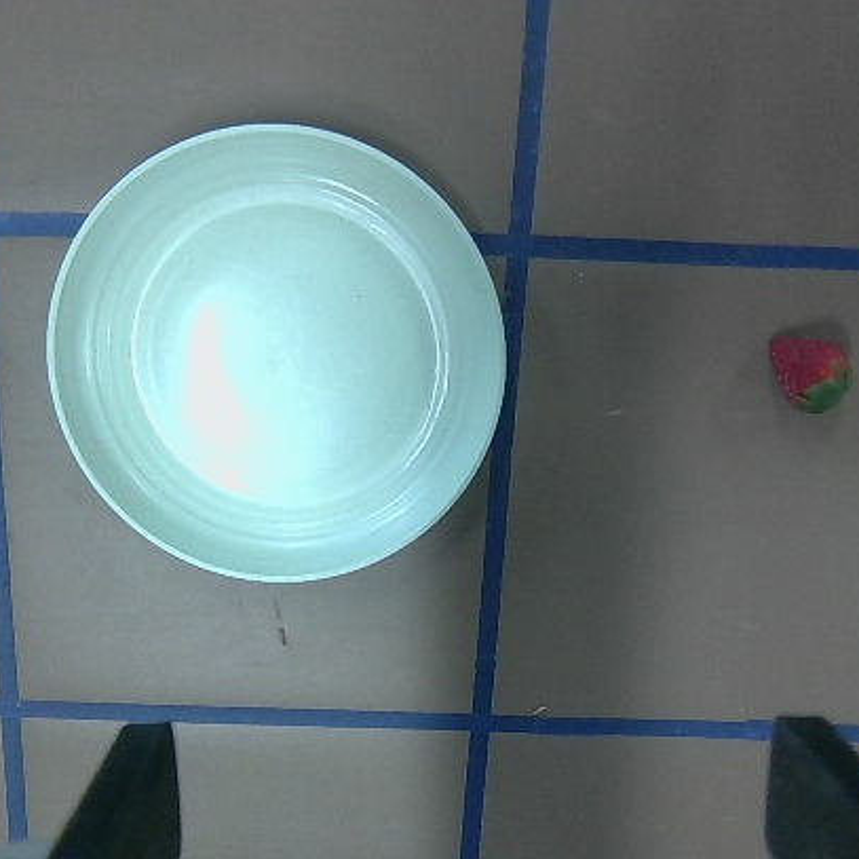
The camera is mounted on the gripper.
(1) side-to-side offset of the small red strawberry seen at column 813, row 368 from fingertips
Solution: It comes to 160 mm right.
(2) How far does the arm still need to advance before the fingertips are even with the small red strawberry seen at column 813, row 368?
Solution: Something like 286 mm.
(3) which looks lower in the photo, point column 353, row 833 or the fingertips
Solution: Point column 353, row 833 is lower in the photo.
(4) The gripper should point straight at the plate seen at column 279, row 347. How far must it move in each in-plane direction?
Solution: The offset is 73 mm left and 48 mm up.
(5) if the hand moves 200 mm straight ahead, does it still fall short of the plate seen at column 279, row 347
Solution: yes
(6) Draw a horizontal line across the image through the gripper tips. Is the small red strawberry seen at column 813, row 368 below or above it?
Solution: The small red strawberry seen at column 813, row 368 appears above the gripper tips in the image.
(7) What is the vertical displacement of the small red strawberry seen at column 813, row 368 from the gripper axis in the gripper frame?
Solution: Looks like 40 mm up.
